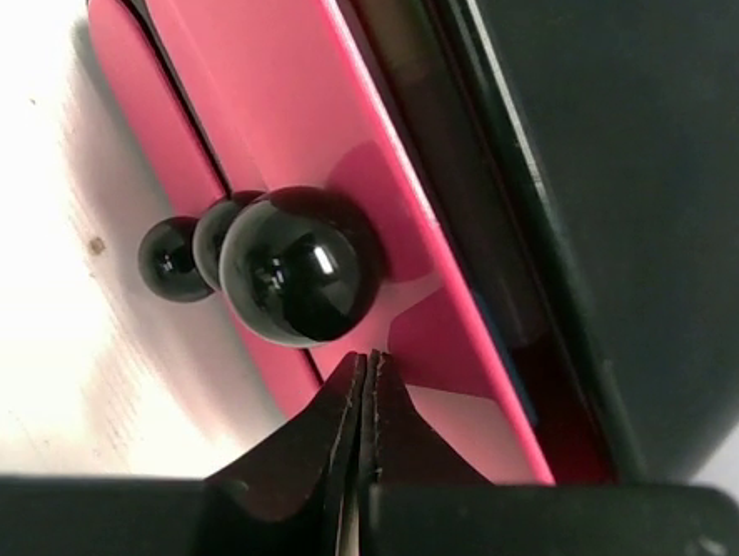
Q1. Of the two, pixel (486, 296) and pixel (281, 388), which one is farther back?
A1. Pixel (281, 388).

Q2. What's the z-distance of pixel (663, 154) from the camera (cm)?
A2. 13.9 centimetres.

Q3. the depth at pixel (476, 10) (cm)?
A3. 11.3 centimetres.

Q4. Can you tell if pixel (29, 429) is closer to the camera than pixel (356, 288)?
A4. No.

Q5. How far into the scene is pixel (115, 244), counting from the camera (cm)?
A5. 25.5 centimetres.

Q6. How far are pixel (486, 296) and pixel (115, 244) from each other (cm)?
A6. 17.3 centimetres.

Q7. Judging from the image, how far is pixel (281, 388) from pixel (356, 288) (cm)?
A7. 14.4 centimetres.

